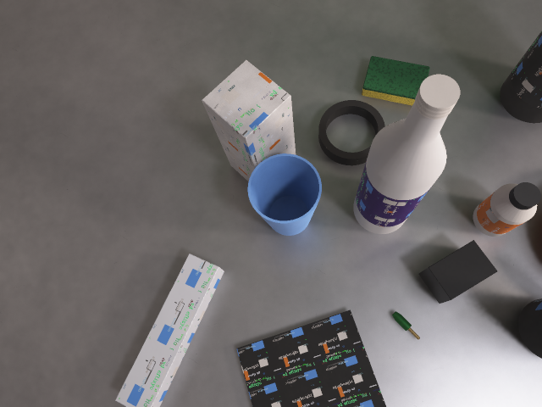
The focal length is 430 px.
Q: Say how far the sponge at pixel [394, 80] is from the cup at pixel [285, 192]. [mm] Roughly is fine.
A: 239 millimetres
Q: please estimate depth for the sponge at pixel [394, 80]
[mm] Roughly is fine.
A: 650 millimetres
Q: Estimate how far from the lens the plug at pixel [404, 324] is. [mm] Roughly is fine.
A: 554 millimetres
